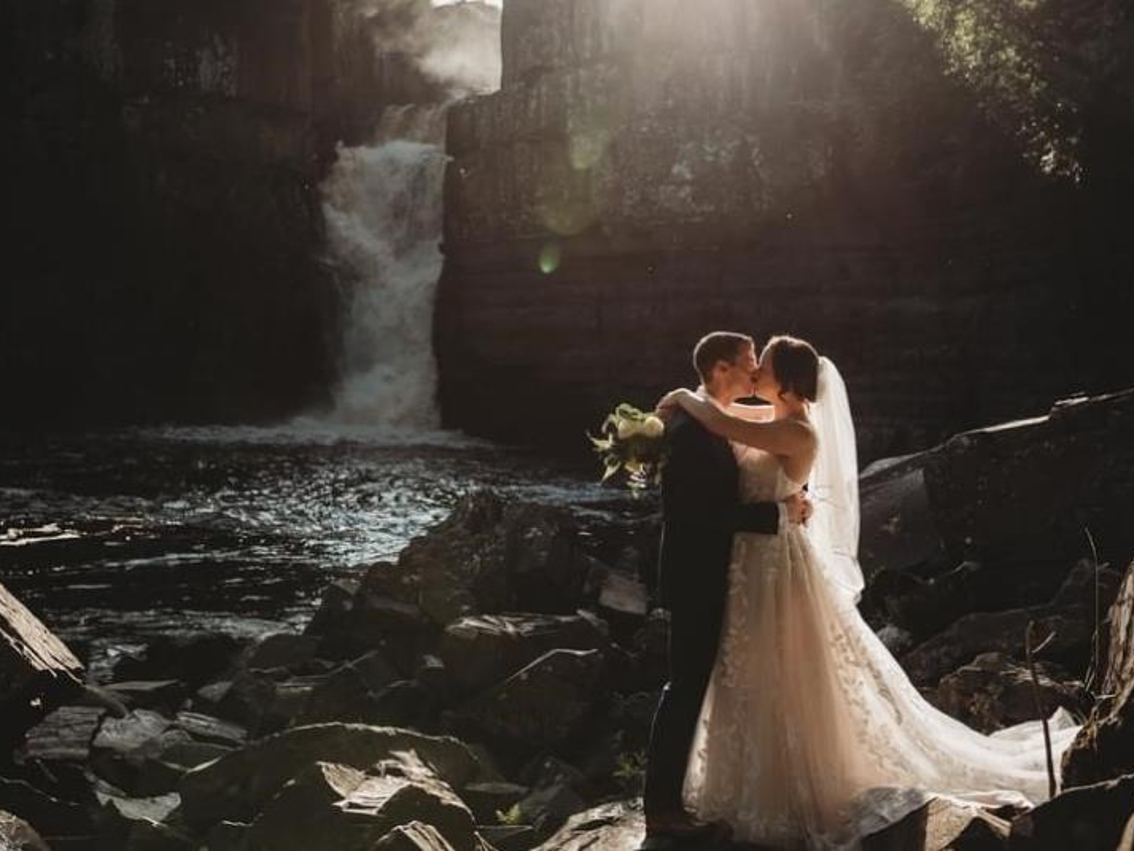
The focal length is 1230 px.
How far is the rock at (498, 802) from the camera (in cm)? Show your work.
Edge pixels: (460, 792), (528, 792)
Real size: about 38.9 cm
Size in pixels = 528 - 460 = 68 px
Distance from the camera = focal length * real size / size in pixels = 1230 * 38.9 / 68 = 703.6 cm
